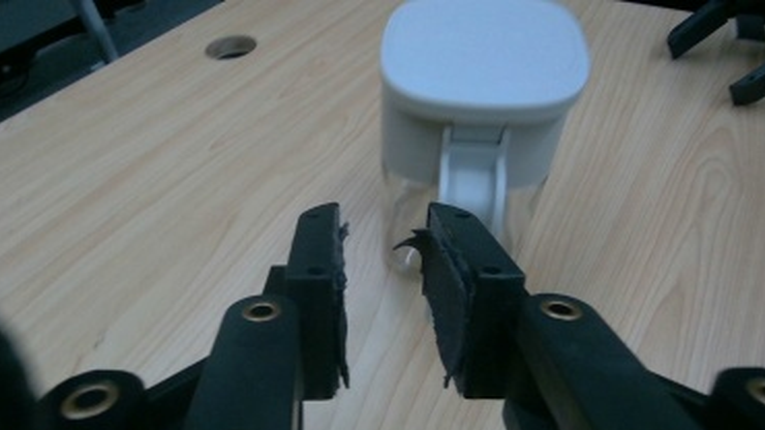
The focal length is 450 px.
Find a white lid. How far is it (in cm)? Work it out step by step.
Location: (484, 56)
Edges: (381, 60), (588, 60)
Span in pixels = 588 - 381 = 207 px
Physical span ~ 7.1 cm
Depth = focal length * physical span / span in pixels = 450 * 7.1 / 207 = 15.4 cm
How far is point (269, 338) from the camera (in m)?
0.069
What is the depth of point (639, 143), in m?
0.300
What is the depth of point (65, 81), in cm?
177.9
